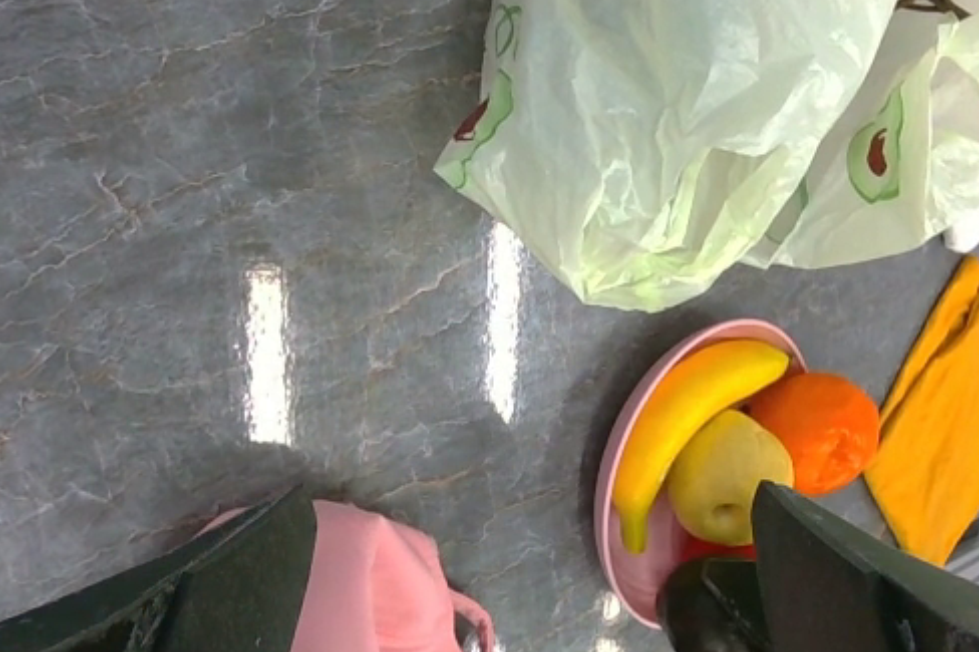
[request] Estimate how far from the lens the bag located at x=673, y=65 is.
A: 283mm
B: 28mm
C: 60mm
D: 130mm
[reply] A
[request] Estimate how far from the lens the pink plate located at x=636, y=576 is.
A: 467mm
B: 270mm
C: 156mm
D: 90mm
[reply] A
[request] Estimate how far from the lens the banana located at x=725, y=372 is.
A: 452mm
B: 180mm
C: 285mm
[reply] A
[request] Estimate how far from the lens the yellow fruit located at x=731, y=456 is.
A: 852mm
B: 435mm
[reply] B
[request] Estimate how far from the lens the orange located at x=819, y=416 is.
A: 255mm
B: 135mm
C: 481mm
D: 908mm
[reply] C
[request] What is the lateral distance, with direction, from the gripper tips to the yellow fruit located at x=731, y=456?
A: right by 108mm
B: left by 108mm
[reply] A
[request] What's the sideways correction so the jaws line up with the bag located at x=673, y=65?
A: right by 50mm
B: left by 50mm
[reply] A
